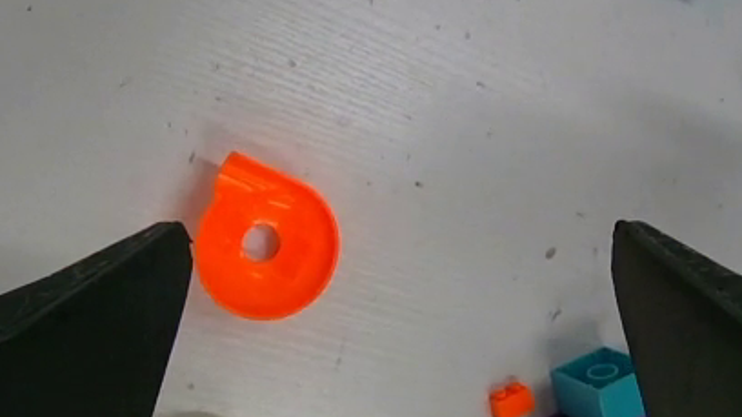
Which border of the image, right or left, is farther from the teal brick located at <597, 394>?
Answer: Left.
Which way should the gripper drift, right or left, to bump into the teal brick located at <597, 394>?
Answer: Right.
